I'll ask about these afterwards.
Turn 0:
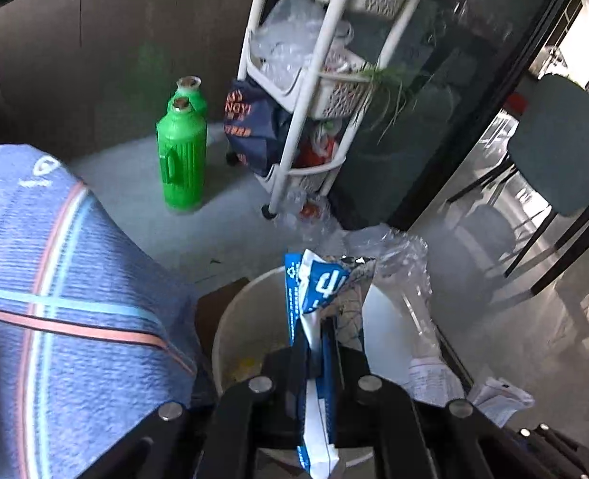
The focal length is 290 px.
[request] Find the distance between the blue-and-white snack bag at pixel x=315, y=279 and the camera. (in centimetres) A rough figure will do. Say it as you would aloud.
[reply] eleven centimetres
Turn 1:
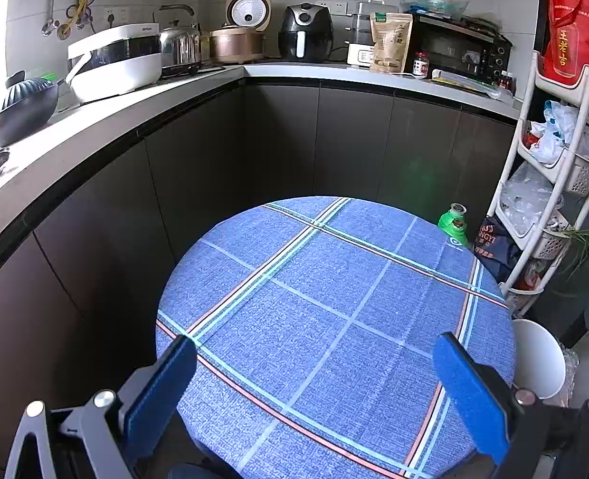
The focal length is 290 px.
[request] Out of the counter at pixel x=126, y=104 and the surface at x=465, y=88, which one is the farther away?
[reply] the surface at x=465, y=88
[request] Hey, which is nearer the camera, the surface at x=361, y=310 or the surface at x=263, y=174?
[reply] the surface at x=361, y=310
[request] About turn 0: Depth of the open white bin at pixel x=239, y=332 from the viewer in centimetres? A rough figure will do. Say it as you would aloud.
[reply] twenty-seven centimetres
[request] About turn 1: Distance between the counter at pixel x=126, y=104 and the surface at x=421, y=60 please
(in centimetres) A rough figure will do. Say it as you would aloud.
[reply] one hundred eighteen centimetres
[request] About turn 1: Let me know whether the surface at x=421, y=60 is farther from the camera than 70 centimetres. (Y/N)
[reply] Y
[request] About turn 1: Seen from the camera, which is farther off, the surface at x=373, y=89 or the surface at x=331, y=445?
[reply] the surface at x=373, y=89
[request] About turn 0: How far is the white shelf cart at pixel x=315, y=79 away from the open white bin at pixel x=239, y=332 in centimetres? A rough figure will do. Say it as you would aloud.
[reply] fifty-one centimetres
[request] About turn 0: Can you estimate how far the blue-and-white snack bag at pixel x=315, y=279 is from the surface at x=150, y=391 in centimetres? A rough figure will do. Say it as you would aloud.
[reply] ten centimetres
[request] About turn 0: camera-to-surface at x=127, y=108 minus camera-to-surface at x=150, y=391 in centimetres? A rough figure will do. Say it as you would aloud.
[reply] seventy-one centimetres
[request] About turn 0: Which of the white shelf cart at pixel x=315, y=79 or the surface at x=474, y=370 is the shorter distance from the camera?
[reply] the white shelf cart at pixel x=315, y=79
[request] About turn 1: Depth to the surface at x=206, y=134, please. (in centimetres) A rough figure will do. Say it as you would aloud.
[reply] eighty-seven centimetres
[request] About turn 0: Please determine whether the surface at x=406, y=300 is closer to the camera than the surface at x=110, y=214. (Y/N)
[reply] Y
